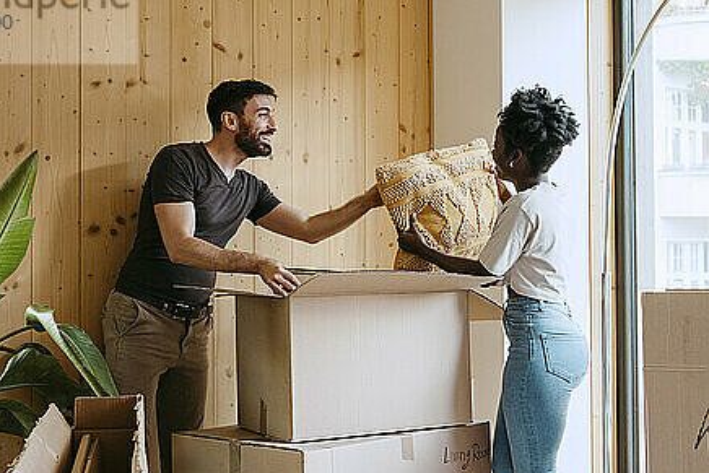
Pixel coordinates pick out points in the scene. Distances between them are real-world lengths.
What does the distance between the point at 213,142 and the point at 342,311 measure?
102 cm

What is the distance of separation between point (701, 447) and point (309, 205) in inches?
93.4

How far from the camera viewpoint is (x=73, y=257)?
3164mm

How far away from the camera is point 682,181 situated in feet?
11.2

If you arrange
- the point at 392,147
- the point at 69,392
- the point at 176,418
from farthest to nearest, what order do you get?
the point at 392,147 > the point at 176,418 > the point at 69,392

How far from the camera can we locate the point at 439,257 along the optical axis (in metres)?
2.68

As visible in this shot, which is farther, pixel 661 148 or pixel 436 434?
pixel 661 148

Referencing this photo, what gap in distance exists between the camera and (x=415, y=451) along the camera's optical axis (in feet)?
8.02

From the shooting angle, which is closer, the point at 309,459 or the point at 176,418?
the point at 309,459

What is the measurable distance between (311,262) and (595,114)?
1.15 m

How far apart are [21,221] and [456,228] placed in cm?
110

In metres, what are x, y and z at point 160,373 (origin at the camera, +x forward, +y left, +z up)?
(3.12, 0.60, -0.42)

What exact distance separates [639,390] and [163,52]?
6.55ft

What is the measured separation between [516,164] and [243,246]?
115 cm

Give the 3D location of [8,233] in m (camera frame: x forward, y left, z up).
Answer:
(2.41, 0.82, 0.01)

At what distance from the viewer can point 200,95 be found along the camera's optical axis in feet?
11.1

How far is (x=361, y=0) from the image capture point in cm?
375

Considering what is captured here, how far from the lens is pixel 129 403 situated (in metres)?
1.87

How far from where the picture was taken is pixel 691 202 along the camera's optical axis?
3382mm

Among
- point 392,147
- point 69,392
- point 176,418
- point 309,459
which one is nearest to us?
point 309,459

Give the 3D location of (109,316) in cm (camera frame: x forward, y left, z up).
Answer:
(312, 75, -25)

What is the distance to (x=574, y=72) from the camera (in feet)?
11.8
